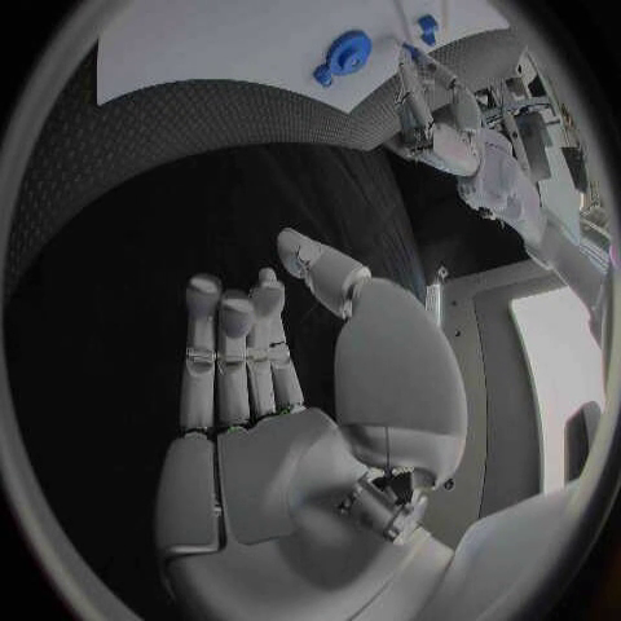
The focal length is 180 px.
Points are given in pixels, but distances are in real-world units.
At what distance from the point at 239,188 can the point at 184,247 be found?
0.393 ft

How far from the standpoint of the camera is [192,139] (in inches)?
5.66

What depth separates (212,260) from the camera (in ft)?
0.685

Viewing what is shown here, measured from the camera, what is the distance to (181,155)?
15.5cm

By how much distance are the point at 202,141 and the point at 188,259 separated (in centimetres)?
12.6

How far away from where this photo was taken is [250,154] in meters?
0.250

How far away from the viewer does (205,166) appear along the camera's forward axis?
0.622ft

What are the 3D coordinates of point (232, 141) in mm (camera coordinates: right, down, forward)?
(-108, -199, 197)

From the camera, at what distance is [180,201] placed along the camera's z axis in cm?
17.0

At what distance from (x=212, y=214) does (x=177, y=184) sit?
0.059m

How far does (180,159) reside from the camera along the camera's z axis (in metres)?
0.161

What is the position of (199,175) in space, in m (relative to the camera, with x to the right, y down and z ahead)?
(-0.145, -0.148, 0.186)

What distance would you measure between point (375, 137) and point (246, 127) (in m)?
0.557

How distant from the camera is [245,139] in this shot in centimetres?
20.9

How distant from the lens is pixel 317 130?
0.295 meters

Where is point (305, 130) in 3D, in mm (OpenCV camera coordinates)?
(1, -285, 274)
